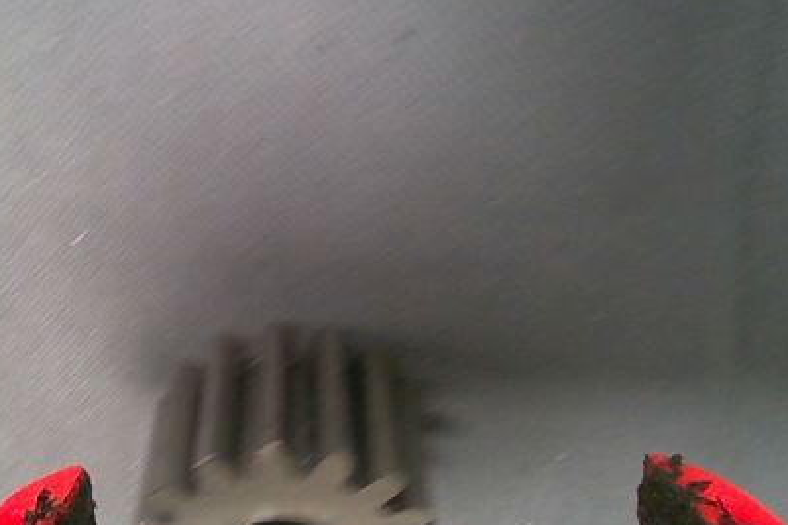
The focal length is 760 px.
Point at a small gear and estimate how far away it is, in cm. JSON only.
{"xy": [280, 512], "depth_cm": 9.0}
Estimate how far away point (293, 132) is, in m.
0.09
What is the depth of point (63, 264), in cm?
10.1
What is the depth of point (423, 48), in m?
0.08
